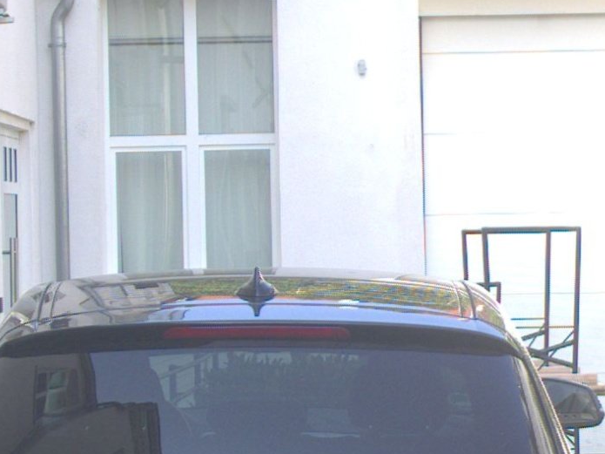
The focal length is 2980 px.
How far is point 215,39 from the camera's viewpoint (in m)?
22.4

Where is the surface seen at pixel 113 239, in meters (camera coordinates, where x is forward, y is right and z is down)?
(22.06, -1.40, 0.09)

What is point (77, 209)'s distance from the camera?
22117 mm

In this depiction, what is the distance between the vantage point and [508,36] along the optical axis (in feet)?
74.4

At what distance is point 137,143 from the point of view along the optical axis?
73.6 feet

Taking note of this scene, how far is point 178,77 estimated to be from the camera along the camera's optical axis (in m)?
22.7

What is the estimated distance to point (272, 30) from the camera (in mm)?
22634

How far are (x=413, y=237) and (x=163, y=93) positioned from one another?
231 centimetres

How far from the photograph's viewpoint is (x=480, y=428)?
6.04 metres

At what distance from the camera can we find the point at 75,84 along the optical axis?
22.1 meters

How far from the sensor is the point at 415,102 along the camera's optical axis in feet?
72.2

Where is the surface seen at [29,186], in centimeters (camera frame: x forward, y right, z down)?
(1966, -180, -27)

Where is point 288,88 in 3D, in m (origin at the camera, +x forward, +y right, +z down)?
(22.69, -0.10, -1.05)
